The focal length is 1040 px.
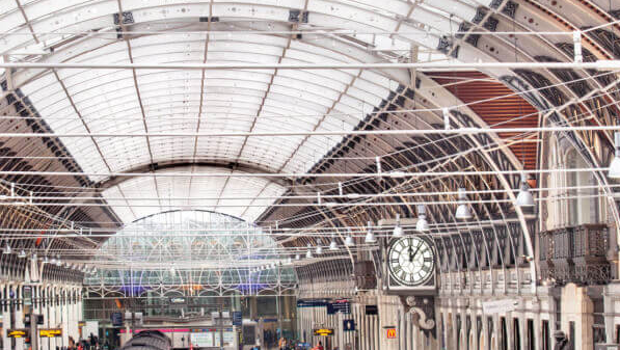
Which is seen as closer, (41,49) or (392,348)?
(41,49)

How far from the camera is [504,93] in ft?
103

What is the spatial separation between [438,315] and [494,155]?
14651mm

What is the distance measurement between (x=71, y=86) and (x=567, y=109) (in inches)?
699

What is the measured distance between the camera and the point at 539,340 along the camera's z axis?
32750mm

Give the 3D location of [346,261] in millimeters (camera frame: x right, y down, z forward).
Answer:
(2501, 5995, 73020)

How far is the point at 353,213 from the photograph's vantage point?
60.5 metres

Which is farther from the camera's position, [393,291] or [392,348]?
[392,348]

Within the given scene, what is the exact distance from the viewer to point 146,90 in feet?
135

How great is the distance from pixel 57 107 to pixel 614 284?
2165 centimetres

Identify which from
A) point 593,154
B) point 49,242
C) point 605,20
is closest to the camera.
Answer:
point 605,20

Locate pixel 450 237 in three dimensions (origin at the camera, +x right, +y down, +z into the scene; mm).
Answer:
(5916, 2641, 44902)

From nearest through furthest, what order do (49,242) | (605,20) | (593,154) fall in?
(605,20) < (593,154) < (49,242)

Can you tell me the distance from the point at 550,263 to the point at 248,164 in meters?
34.2

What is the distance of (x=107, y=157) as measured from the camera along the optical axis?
55.1 meters

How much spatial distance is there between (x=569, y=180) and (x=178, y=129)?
2498 centimetres

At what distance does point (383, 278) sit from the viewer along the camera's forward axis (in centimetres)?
4622

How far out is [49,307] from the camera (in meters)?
76.2

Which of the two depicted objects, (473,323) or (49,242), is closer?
(473,323)

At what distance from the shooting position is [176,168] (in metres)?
64.7

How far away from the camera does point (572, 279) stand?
28255 mm

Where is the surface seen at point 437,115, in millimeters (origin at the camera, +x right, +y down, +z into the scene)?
(4180, -1949, 34746)

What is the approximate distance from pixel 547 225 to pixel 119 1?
14.6m
